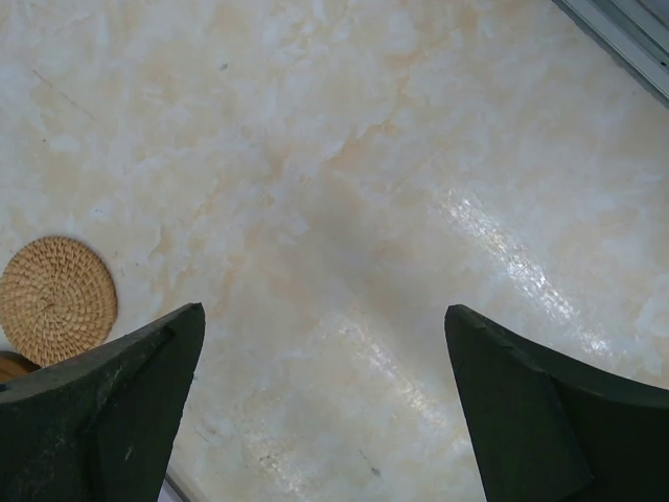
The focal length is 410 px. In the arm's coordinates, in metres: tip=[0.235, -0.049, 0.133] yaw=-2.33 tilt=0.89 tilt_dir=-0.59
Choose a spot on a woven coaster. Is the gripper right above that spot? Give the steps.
Woven coaster: at (56, 287)
Spot straight below the gripper: (364, 286)
Gap right in the image ~ -0.228 m
Gap up in the image ~ -0.005 m
Image right, in the arm's axes = (cos(yaw), sin(yaw)) = (cos(-2.33), sin(-2.33)) = (-0.688, -0.725)
Image up, in the arm's axes = (-sin(yaw), cos(yaw)) = (0.725, -0.688)
Move = gap right * image right + gap up * image up = -0.228 * (-0.688, -0.725) + (-0.005) * (0.725, -0.688) = (0.153, 0.169) m
Target = tip + move = (0.235, -0.049) + (0.153, 0.169) = (0.388, 0.120) m
Length of the move = sqrt(0.153**2 + 0.169**2) = 0.228 m
Lined up (within 0.02 m)? 0.228 >= 0.02, so no
